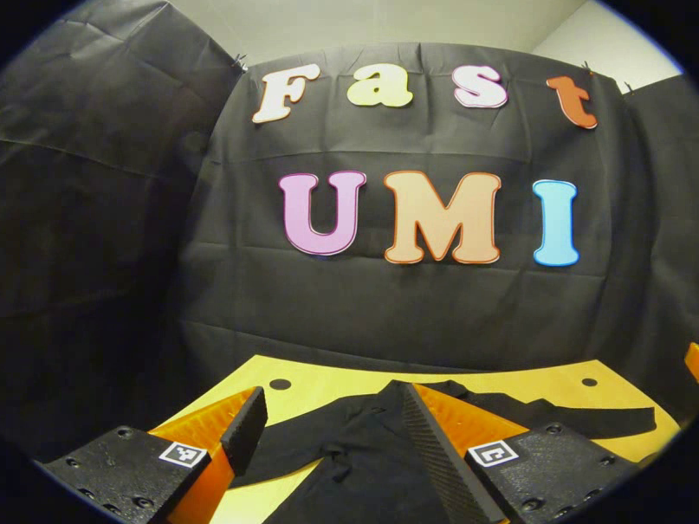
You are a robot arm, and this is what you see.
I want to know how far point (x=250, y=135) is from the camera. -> It's about 957 mm away.
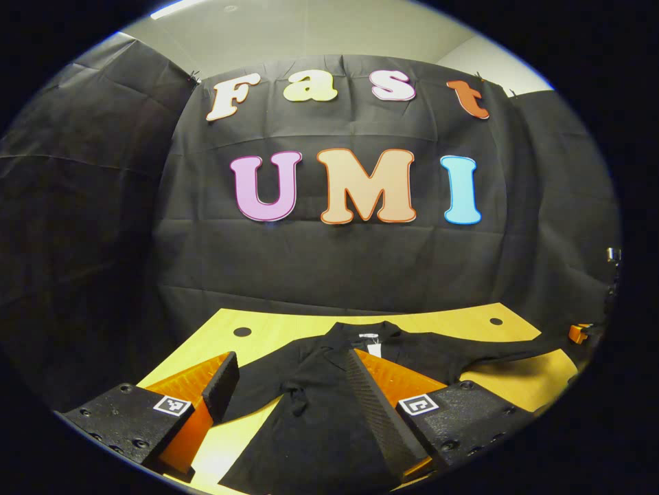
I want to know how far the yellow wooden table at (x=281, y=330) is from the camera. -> It's about 560 mm away.
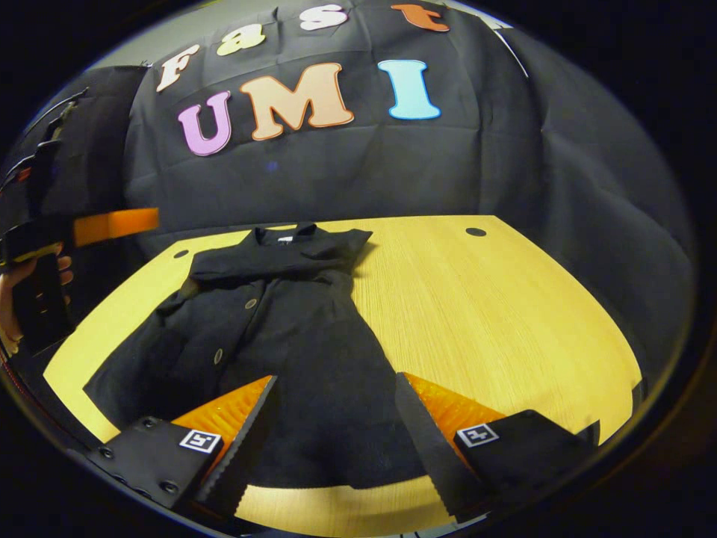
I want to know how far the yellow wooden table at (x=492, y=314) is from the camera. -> It's about 282 mm away.
